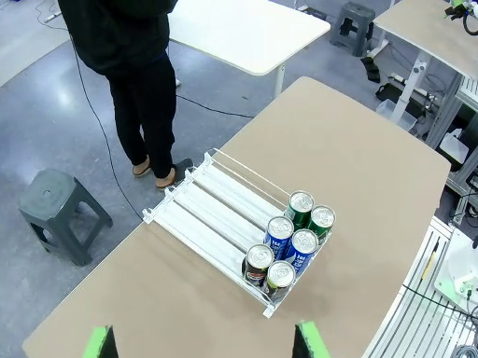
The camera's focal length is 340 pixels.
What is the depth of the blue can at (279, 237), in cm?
66.6
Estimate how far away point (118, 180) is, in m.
1.982
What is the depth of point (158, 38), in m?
1.061
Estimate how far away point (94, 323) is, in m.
0.694
